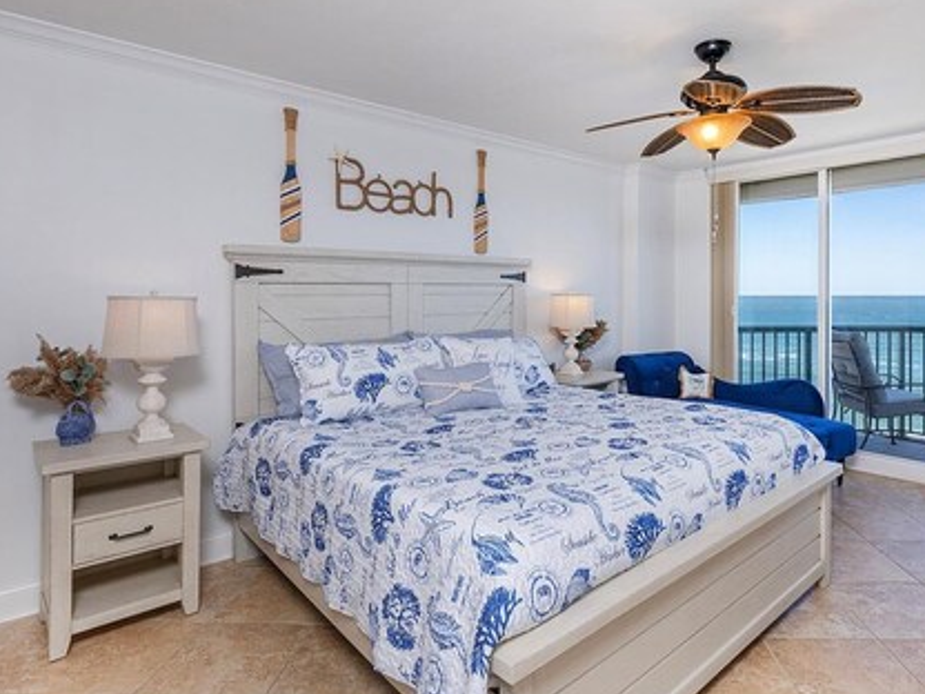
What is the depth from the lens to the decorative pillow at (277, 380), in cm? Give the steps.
Edge pixels: (269, 342), (292, 417)
Real size parallel to the image plane ≈ 37.6 cm
Size in the image = √((292 − 269)² + (417 − 342)²) = 78 px
Focal length ≈ 600 px
Depth = focal length × real size / size in the image = 600 × 37.6 / 78 = 289.2 cm
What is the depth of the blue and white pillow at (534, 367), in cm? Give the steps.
Edge pixels: (521, 336), (538, 390)
Real size parallel to the image plane ≈ 33.6 cm
Size in the image = √((538 − 521)² + (390 − 336)²) = 57 px
Depth = focal length × real size / size in the image = 600 × 33.6 / 57 = 353.7 cm
